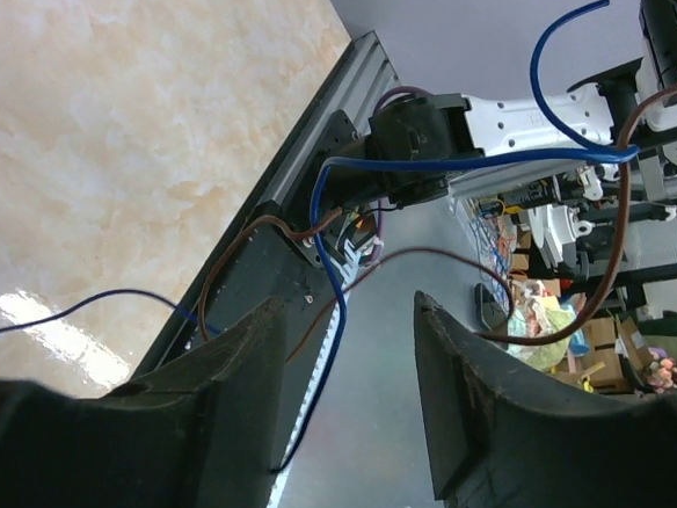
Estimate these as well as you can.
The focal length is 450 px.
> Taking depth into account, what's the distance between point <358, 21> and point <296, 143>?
About 0.304 metres.
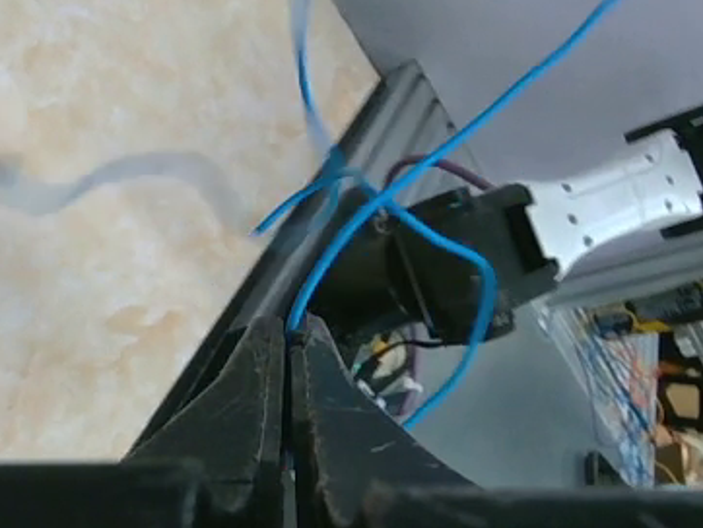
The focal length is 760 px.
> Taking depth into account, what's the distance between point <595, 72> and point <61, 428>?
About 0.562 metres.
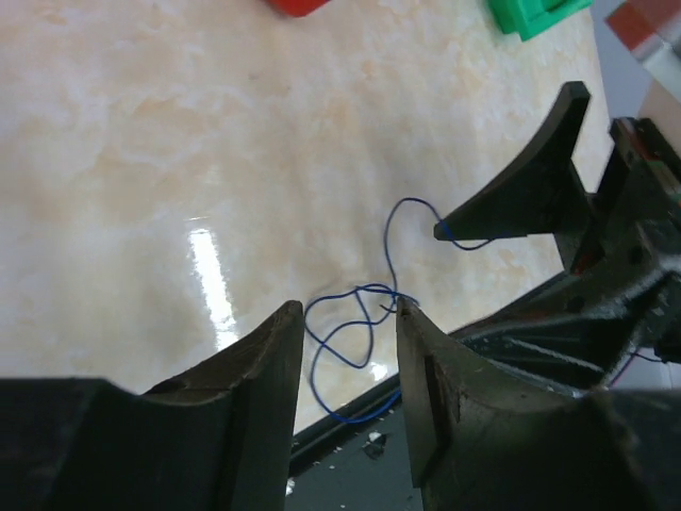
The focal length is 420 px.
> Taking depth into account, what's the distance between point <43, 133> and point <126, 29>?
About 0.063 metres.
